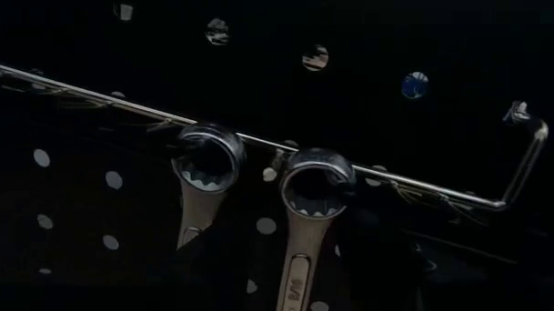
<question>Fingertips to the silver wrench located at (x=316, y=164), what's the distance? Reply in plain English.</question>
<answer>The silver wrench located at (x=316, y=164) is located 32 millimeters from the end effector's fingertips.</answer>
